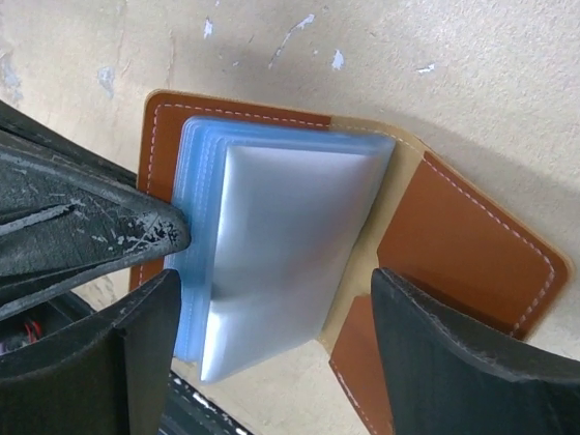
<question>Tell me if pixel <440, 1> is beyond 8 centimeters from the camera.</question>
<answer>yes</answer>
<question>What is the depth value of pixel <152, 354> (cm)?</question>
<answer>approx. 11.2 centimeters</answer>
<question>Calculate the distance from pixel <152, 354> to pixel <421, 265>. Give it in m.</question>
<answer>approx. 0.087 meters</answer>
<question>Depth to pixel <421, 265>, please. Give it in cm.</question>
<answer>approx. 14.6 centimeters</answer>
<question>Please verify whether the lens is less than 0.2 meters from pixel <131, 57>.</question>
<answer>no</answer>
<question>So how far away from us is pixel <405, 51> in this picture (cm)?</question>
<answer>approx. 17.2 centimeters</answer>
